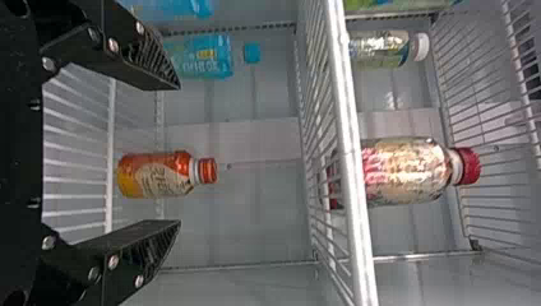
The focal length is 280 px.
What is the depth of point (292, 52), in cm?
59.2
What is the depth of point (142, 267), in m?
0.145
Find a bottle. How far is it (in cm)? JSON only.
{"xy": [156, 175], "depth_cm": 36.8}
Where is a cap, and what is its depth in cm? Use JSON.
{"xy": [468, 156], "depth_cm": 26.0}
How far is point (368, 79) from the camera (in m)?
0.581
